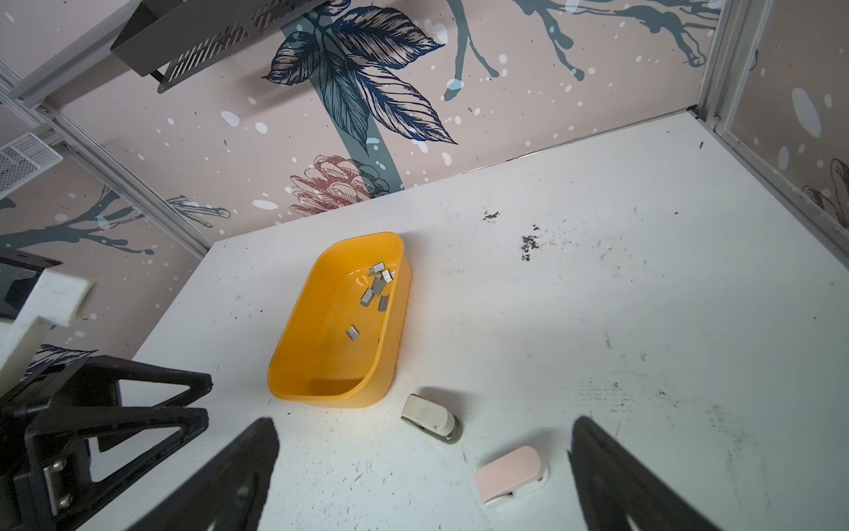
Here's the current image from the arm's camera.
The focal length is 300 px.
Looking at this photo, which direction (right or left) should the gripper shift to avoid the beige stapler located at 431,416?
Left

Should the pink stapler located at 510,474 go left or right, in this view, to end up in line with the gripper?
Left

